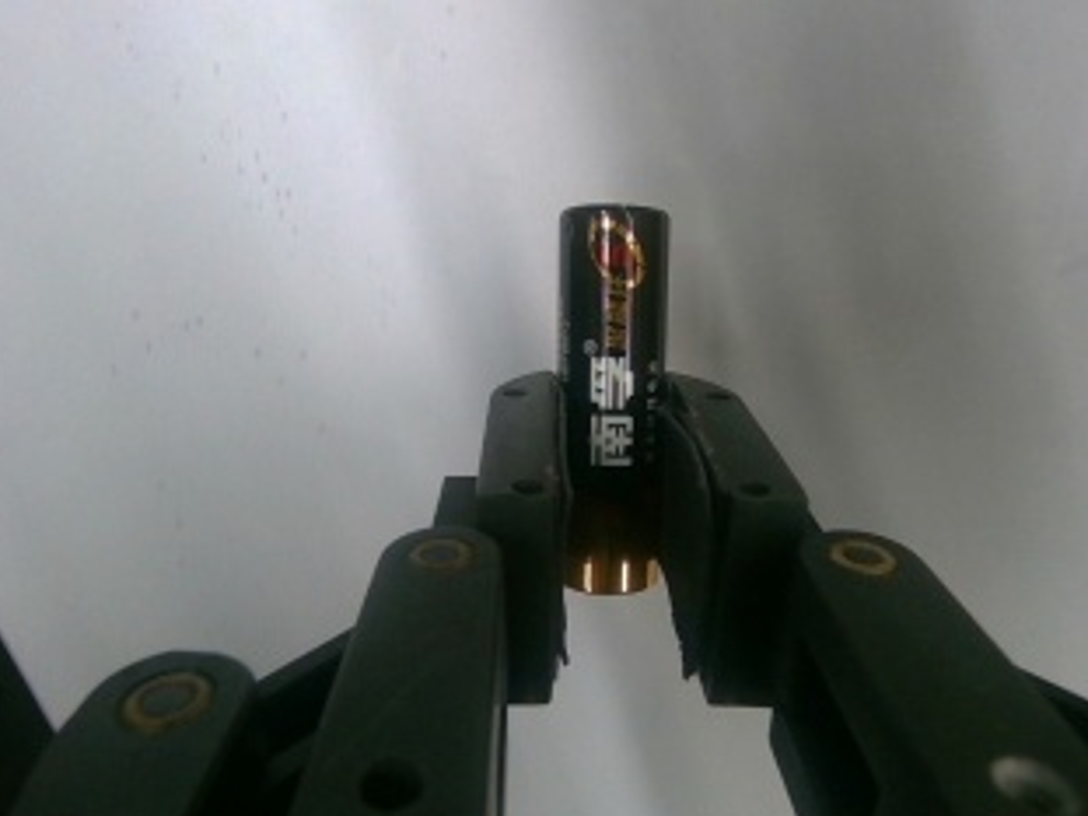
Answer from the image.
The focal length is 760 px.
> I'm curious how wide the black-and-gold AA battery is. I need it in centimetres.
1.3 cm.
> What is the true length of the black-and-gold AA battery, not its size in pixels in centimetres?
5.3 cm.
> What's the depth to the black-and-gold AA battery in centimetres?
9.6 cm.
